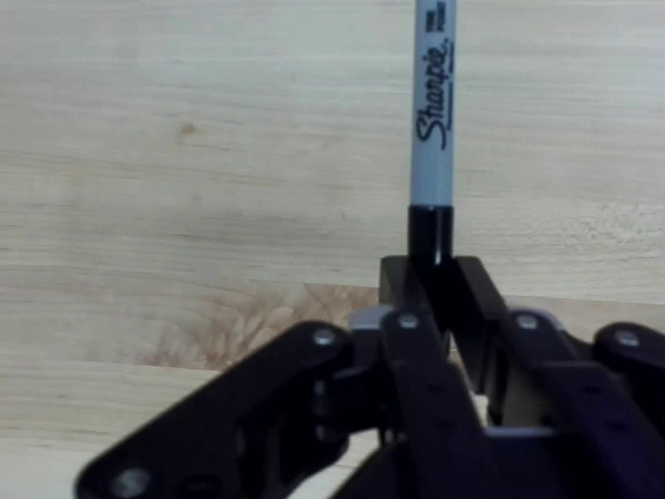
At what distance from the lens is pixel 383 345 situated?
0.391ft

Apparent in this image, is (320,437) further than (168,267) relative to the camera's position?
No

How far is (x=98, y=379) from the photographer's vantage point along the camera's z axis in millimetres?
278

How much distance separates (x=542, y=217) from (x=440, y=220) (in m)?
0.110

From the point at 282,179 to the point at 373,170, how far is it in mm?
40

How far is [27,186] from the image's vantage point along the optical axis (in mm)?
275

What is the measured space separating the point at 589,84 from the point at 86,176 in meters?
0.224

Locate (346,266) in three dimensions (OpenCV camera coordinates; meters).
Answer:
(0.006, 0.008, 0.266)

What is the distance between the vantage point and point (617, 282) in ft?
0.843

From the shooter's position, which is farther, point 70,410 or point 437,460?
point 70,410

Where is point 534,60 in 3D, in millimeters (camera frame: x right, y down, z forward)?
(86, -80, 254)

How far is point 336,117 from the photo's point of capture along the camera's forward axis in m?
0.262

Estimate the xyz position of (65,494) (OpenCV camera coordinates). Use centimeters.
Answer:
(-12.5, 11.5, 28.3)

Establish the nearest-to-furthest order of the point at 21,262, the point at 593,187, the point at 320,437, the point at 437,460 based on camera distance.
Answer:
1. the point at 437,460
2. the point at 320,437
3. the point at 593,187
4. the point at 21,262

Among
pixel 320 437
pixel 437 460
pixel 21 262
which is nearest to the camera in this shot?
pixel 437 460

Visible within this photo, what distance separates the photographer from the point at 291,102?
263mm

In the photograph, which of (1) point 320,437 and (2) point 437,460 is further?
(1) point 320,437

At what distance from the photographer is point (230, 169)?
26.7 cm

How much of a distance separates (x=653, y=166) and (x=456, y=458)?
218mm

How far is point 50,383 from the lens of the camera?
0.920ft

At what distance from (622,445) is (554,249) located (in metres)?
0.183

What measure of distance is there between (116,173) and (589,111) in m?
0.209

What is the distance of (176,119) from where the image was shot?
268 mm
